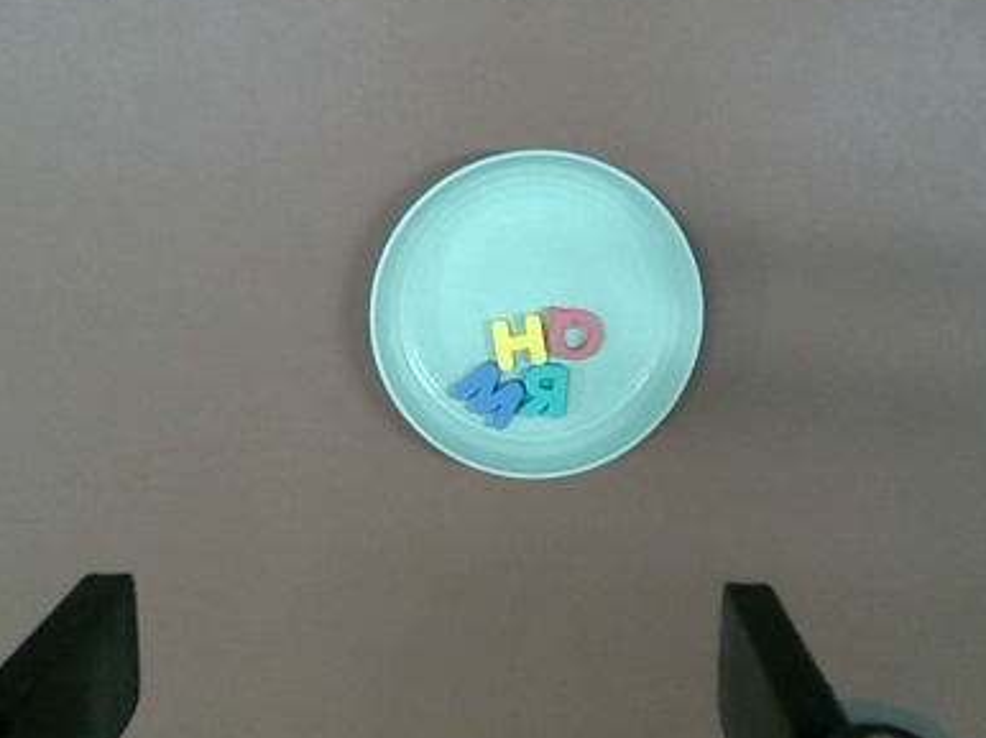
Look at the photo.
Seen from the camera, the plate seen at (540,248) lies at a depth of 60.8 centimetres.
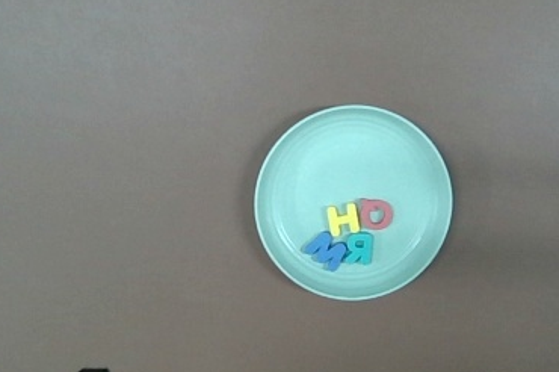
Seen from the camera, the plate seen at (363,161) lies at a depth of 60.6 centimetres.
